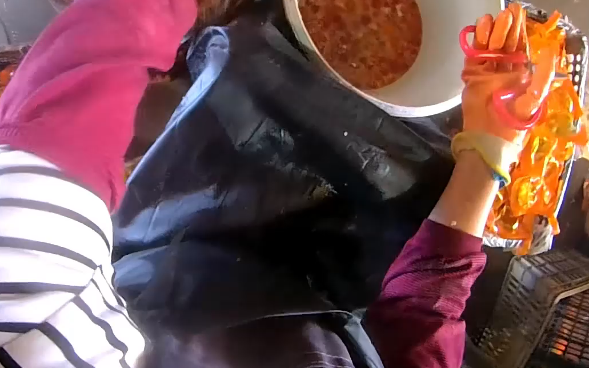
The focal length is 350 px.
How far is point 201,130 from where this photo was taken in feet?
1.12

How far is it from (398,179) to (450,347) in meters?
0.18

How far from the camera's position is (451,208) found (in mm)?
329

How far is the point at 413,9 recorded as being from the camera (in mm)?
637

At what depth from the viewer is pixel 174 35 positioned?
0.24m

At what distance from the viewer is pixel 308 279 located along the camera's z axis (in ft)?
1.42

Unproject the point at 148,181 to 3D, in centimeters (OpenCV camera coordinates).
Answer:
(-15.7, 0.1, 36.0)

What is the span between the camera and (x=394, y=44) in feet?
2.17

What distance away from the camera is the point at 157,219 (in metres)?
0.36

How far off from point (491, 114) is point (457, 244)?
12.7 centimetres

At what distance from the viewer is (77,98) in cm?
16.3

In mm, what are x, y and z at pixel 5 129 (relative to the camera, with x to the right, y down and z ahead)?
(-150, -22, 138)

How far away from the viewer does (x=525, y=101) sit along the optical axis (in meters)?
0.30

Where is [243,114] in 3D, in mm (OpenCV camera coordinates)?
(-49, -67, 334)
